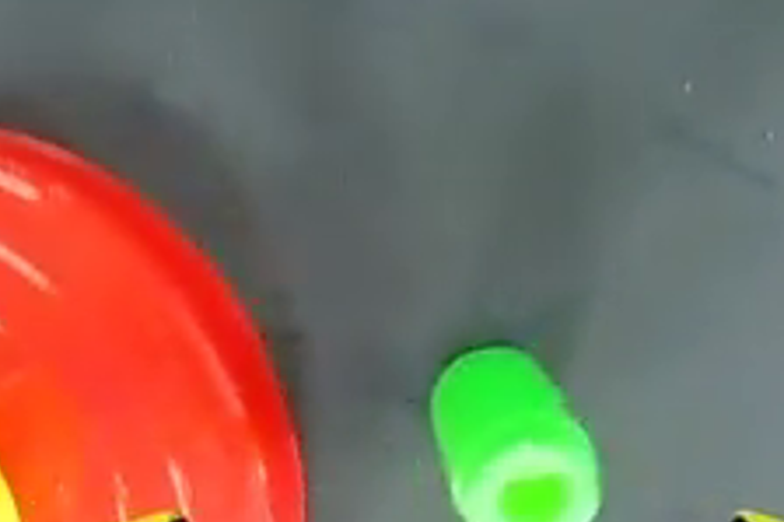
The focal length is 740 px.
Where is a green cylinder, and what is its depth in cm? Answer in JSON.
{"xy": [519, 464], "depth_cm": 11.5}
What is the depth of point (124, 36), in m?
0.15
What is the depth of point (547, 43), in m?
0.16
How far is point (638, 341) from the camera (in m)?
0.17
